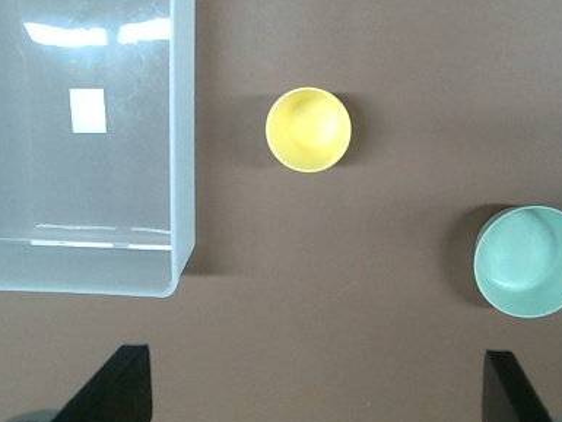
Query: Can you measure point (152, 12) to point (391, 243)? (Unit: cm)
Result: 34.5
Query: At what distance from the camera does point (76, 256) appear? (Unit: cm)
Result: 62.7
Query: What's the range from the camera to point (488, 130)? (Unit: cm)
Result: 57.0
